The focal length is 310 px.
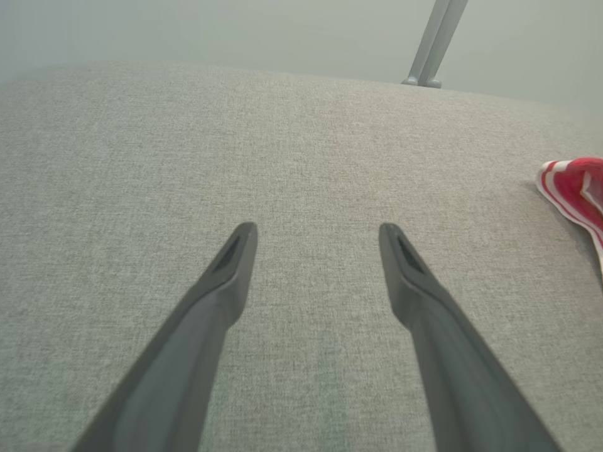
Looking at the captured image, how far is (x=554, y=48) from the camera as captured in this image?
64.5 centimetres

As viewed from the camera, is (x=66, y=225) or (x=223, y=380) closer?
(x=223, y=380)

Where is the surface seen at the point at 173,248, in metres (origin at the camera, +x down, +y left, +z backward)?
(0.013, 0.073, -0.176)

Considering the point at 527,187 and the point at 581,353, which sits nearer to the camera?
the point at 581,353

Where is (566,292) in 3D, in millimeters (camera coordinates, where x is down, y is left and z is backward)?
(43, -168, -185)

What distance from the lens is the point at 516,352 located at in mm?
161

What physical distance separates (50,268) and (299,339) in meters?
0.14

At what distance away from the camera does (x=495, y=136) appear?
11.46 inches

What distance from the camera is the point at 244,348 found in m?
0.15

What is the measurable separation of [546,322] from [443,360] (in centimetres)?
16.0

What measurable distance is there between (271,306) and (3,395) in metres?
0.12

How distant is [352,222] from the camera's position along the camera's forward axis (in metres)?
0.20

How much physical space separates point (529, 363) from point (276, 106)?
0.880 feet

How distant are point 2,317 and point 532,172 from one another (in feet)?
1.24

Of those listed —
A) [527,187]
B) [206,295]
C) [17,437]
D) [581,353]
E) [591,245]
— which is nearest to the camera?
[206,295]

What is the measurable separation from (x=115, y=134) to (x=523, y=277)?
0.31 meters

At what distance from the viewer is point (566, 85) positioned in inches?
28.28

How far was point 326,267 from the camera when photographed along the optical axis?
0.18m

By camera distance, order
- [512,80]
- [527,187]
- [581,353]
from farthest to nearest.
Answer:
[512,80] → [527,187] → [581,353]

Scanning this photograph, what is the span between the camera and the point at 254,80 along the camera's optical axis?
12.59 inches

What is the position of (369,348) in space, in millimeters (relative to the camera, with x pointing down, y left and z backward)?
(62, -34, -155)

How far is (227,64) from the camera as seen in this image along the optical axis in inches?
23.88

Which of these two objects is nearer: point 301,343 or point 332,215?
point 301,343
